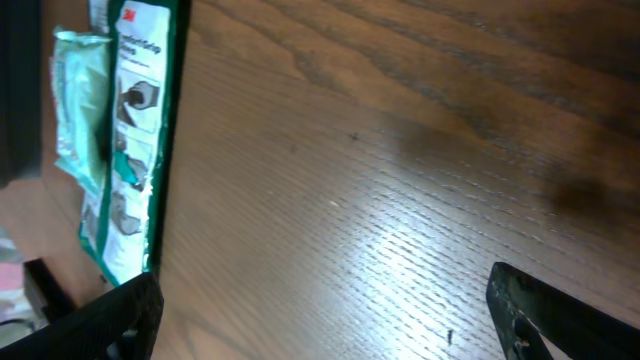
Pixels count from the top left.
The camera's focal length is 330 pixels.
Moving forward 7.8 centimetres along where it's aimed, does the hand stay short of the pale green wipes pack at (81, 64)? Yes
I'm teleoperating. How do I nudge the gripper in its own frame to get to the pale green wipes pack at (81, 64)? Left by 18.0 centimetres, up by 4.9 centimetres, forward by 18.5 centimetres
